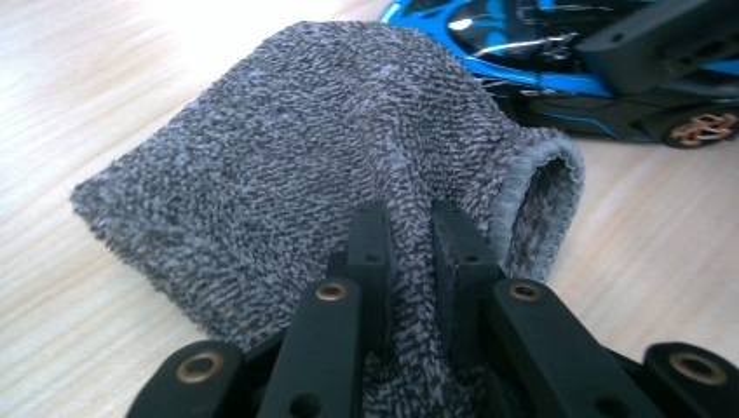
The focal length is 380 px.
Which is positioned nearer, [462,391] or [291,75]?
[462,391]

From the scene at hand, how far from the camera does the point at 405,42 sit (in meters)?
0.102

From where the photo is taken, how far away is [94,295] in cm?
12.2

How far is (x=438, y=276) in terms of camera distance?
0.081 metres

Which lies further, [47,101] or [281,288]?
[47,101]

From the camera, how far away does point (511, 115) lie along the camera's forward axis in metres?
0.132

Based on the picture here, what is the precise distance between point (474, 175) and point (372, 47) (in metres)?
0.046

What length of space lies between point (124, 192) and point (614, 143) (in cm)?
16.0

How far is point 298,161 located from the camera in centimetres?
10.1

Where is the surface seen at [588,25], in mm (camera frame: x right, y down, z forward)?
(71, -59, 120)

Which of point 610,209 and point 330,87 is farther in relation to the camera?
point 610,209

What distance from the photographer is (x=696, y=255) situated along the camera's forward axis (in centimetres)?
11.9

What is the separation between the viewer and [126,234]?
0.088 m

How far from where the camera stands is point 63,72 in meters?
0.168

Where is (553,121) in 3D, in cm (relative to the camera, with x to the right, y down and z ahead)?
(6.6, -3.1, 13.3)

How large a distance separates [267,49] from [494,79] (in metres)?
0.074

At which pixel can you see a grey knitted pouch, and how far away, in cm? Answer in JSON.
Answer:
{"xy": [305, 148], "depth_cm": 10.2}

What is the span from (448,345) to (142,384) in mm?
92
